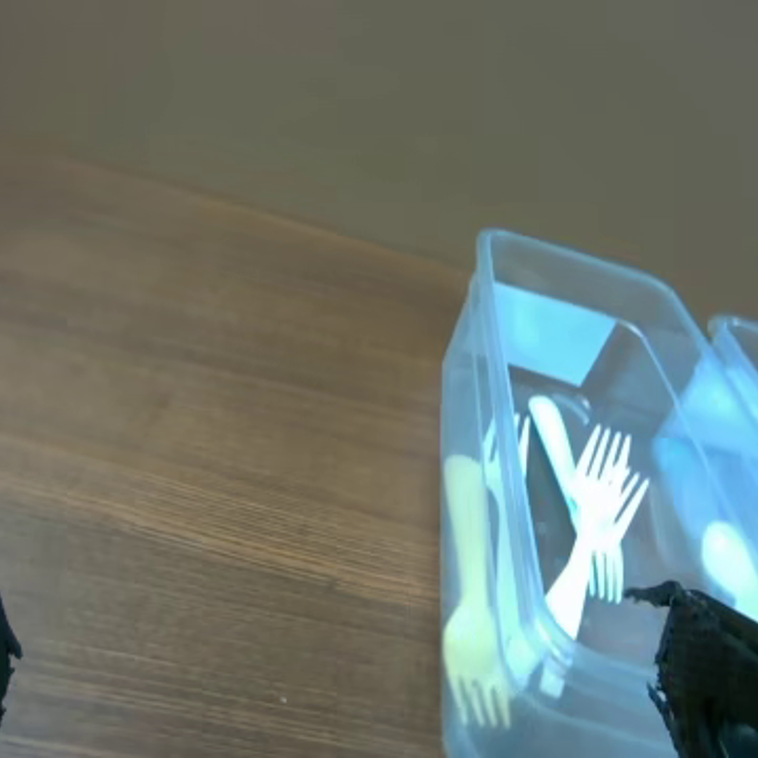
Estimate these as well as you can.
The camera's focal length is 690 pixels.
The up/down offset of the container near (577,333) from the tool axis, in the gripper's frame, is 4 inches down.
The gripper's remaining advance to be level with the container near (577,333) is 14 inches.
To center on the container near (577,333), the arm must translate right.
